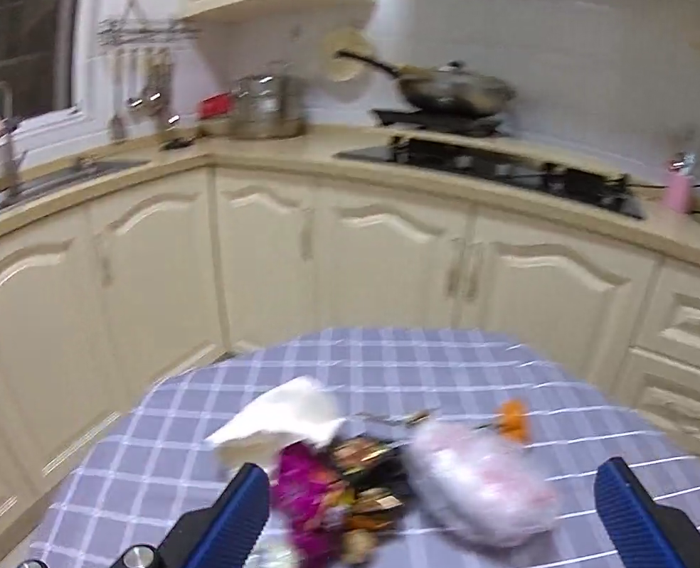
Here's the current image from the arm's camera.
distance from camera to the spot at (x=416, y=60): 138.5 cm
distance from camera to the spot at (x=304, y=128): 167.2 cm
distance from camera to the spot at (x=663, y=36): 91.5 cm
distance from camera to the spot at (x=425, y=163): 103.8 cm
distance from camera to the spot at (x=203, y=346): 142.9 cm
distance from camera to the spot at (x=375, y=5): 139.0 cm
